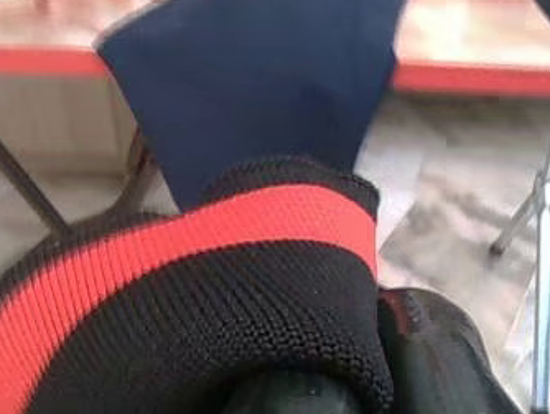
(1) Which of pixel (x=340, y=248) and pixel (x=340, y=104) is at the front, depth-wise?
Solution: pixel (x=340, y=248)
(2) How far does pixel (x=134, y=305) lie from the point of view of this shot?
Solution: 72 millimetres
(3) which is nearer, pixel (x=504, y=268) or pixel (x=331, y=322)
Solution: pixel (x=331, y=322)
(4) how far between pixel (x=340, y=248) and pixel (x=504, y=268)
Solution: 1372 millimetres
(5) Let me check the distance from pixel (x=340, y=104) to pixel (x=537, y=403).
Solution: 850 millimetres
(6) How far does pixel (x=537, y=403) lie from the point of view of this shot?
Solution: 1039 millimetres
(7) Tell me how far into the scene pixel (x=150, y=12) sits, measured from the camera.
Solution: 413 millimetres
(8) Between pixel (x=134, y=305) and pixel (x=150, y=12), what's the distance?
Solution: 369 millimetres
